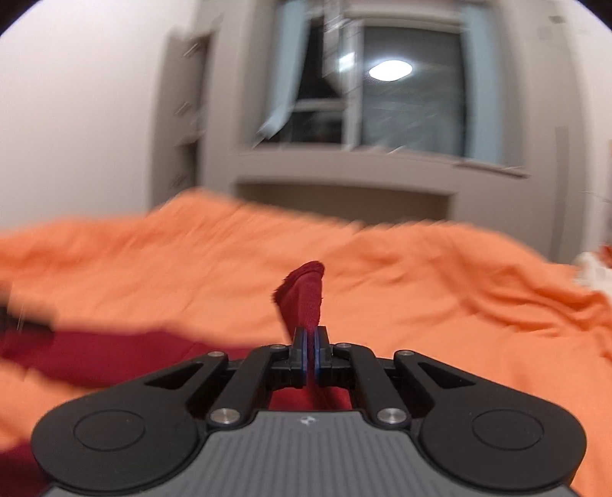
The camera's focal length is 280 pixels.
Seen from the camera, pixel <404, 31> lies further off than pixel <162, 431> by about 1.69 m.
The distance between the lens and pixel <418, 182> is 1.39 m.
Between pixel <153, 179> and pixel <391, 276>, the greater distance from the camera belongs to pixel <153, 179>.
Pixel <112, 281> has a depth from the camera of 0.51 m.
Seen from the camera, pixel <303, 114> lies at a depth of 2.13 m.
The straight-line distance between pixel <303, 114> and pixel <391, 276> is 2.00 m.
